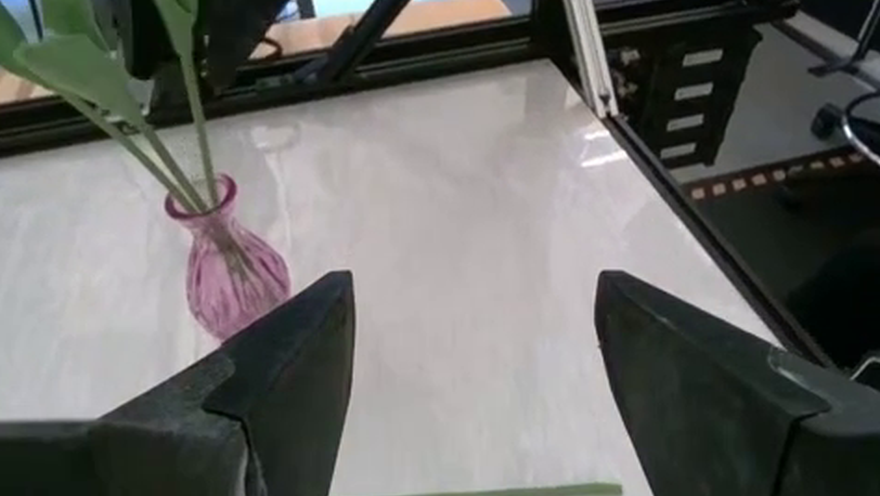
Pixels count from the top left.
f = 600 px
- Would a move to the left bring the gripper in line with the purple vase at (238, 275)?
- yes
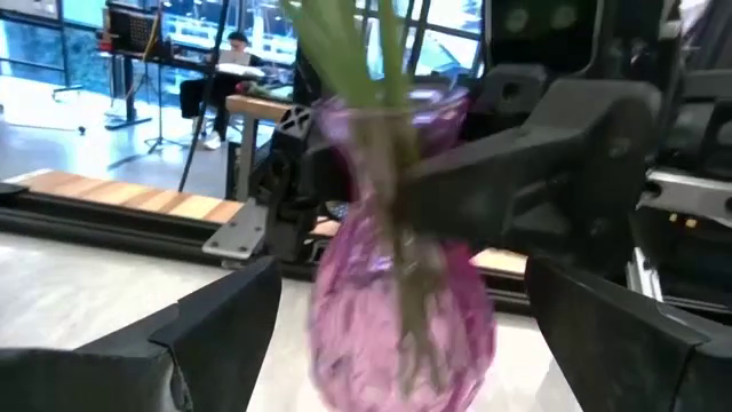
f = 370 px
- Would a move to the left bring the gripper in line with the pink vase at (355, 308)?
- yes
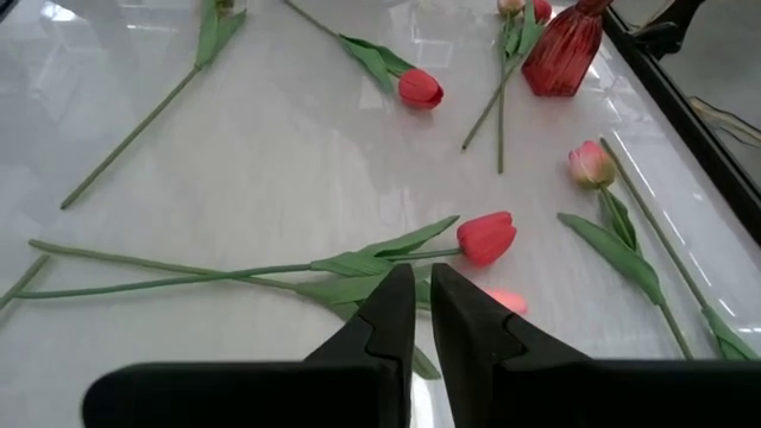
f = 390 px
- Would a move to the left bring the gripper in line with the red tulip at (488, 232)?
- no
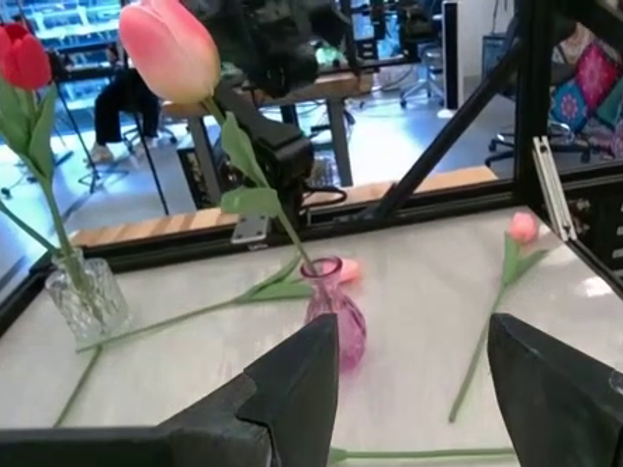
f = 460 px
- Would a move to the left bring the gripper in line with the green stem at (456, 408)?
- no
